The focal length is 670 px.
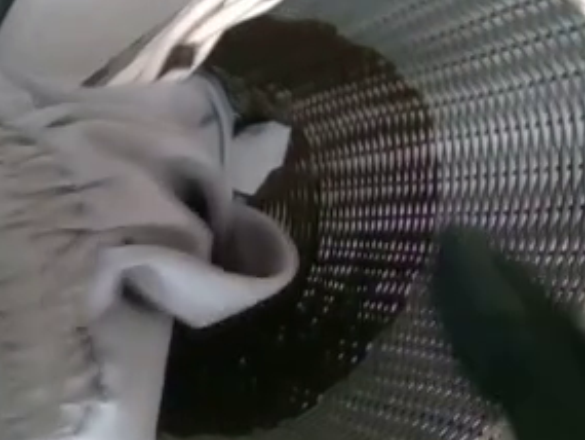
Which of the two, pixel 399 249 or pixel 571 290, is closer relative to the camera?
pixel 571 290

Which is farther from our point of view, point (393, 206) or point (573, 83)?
point (393, 206)

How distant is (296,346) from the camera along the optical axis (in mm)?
648

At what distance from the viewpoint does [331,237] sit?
710 millimetres

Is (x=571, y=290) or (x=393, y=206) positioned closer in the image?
(x=571, y=290)

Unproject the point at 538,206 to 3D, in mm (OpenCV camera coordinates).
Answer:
(188, -10, 575)

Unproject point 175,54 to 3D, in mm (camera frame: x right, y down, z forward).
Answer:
(-32, -45, 181)

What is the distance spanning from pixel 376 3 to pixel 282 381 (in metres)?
0.324

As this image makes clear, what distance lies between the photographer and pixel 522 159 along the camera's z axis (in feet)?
1.928

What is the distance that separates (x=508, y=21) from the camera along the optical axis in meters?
0.515

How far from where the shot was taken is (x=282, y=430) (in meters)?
0.530

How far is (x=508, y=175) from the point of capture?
1.958 feet

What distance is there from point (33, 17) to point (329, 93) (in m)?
0.280

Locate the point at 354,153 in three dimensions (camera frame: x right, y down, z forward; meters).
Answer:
(0.056, -0.065, 0.680)

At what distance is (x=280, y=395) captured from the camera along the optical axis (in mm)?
589

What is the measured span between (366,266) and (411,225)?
0.190ft

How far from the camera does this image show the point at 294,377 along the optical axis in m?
0.609

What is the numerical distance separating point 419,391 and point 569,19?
0.278 m

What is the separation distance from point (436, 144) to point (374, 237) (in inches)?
4.10

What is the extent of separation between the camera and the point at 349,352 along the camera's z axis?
612 mm

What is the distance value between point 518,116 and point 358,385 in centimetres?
25.0
